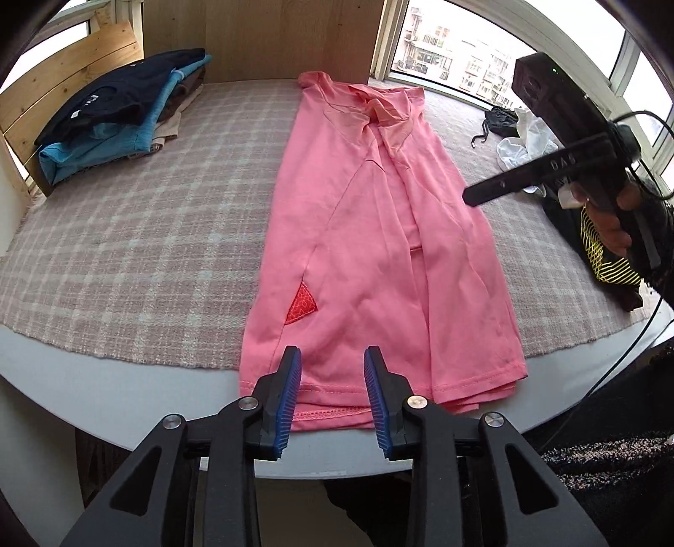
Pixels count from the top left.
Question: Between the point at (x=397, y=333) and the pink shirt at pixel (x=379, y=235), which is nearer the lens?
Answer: the point at (x=397, y=333)

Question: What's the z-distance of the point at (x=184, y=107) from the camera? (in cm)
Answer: about 32.7 cm

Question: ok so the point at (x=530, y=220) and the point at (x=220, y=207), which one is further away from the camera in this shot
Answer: the point at (x=530, y=220)

